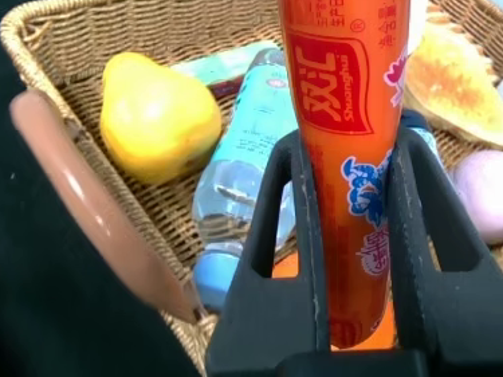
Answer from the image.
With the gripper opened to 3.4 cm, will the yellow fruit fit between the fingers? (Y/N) N
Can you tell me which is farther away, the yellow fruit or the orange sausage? the yellow fruit
